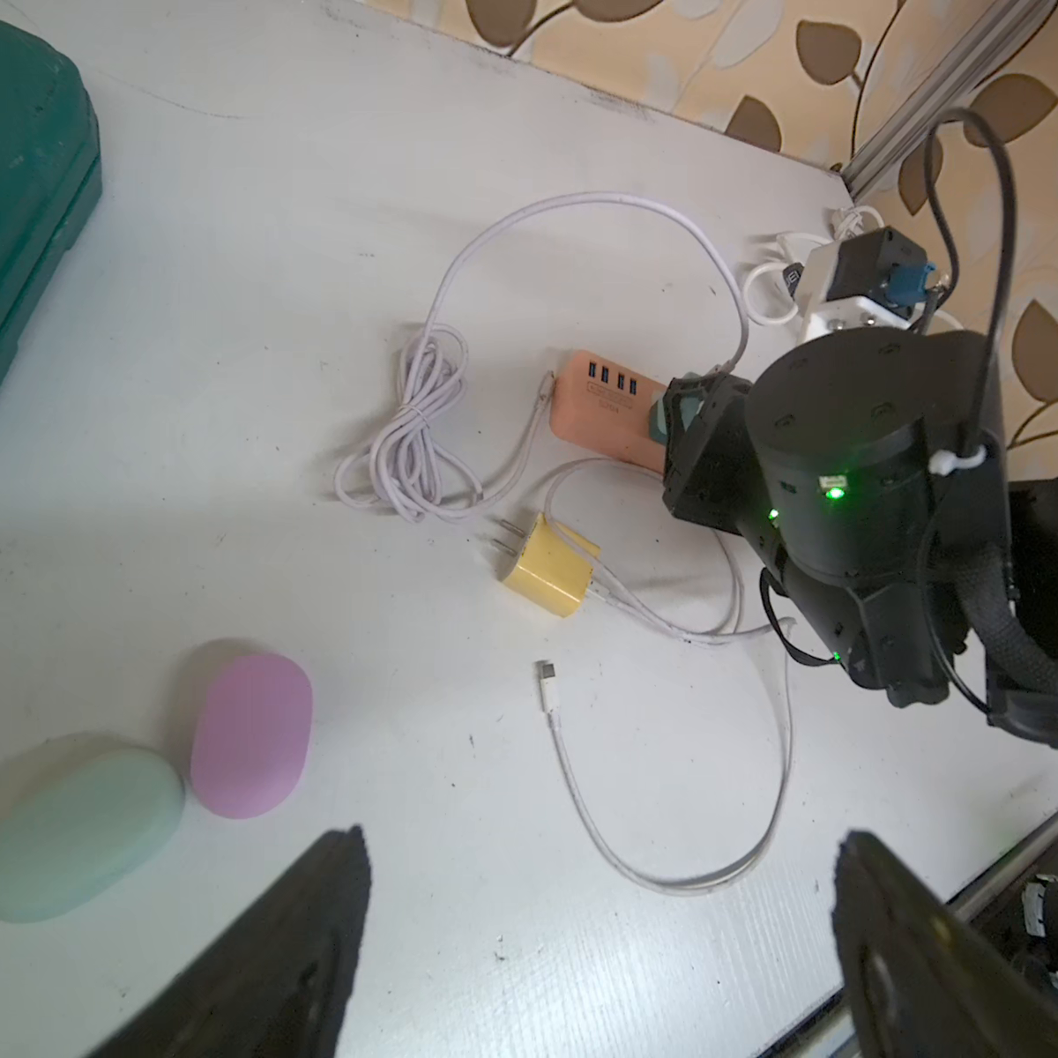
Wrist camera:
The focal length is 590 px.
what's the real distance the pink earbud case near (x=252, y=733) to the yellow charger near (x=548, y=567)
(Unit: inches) 6.0
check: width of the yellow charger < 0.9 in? No
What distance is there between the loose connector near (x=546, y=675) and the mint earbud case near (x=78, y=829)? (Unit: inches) 7.6
